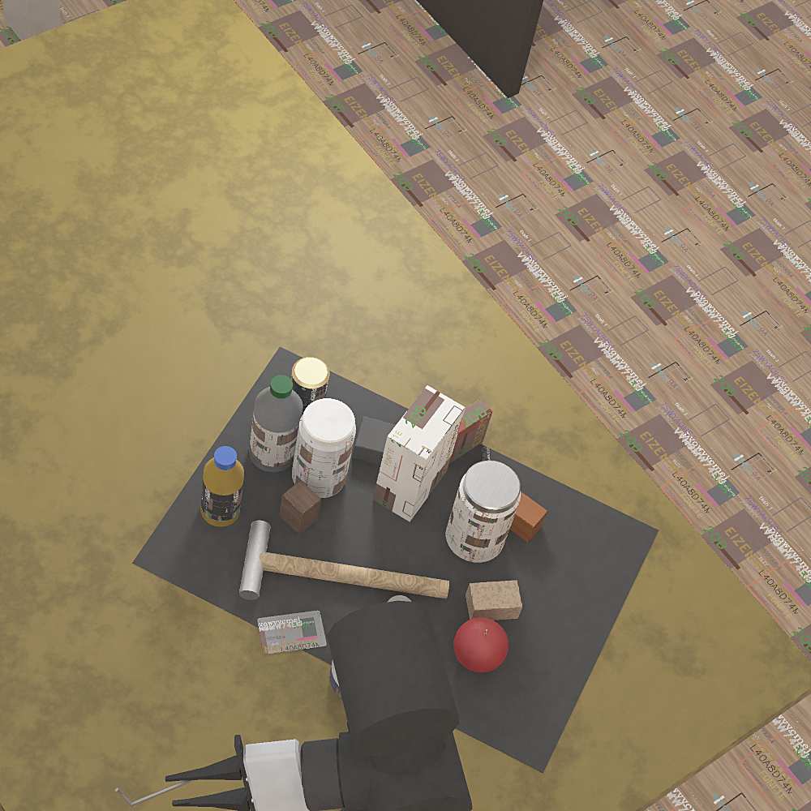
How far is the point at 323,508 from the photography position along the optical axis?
2.521 metres

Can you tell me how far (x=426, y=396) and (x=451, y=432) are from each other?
61 millimetres

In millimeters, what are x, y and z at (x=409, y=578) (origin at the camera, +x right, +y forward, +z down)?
(5, 2448, 237)

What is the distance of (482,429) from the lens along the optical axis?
8.466 feet

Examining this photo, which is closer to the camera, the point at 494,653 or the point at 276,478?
the point at 494,653

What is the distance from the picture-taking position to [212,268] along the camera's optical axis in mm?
2732

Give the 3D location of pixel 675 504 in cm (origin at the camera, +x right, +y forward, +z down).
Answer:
(52.7, 348.9, 19.2)

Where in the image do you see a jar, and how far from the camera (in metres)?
(483, 511), 2.393 metres

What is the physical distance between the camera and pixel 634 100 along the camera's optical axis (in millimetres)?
4086

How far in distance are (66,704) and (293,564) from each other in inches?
14.00

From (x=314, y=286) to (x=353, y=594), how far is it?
52.9 cm

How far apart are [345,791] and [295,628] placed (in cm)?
56.3

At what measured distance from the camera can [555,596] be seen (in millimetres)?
2493

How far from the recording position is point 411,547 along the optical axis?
250.5cm

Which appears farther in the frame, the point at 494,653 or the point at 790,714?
the point at 790,714

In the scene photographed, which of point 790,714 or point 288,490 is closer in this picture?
point 288,490

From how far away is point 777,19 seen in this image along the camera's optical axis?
4.302m

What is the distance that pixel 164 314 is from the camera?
2672 mm
